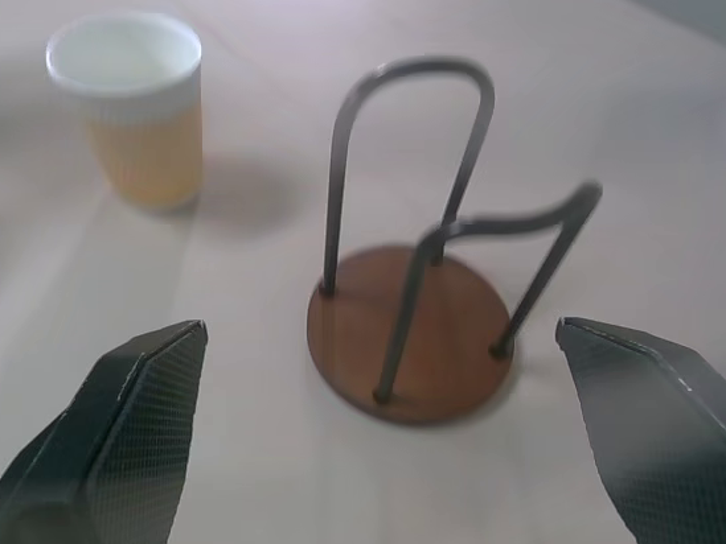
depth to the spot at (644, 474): 77 millimetres
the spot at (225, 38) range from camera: 439 millimetres
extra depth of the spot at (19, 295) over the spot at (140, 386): 187 millimetres
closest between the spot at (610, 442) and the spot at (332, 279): The spot at (610, 442)
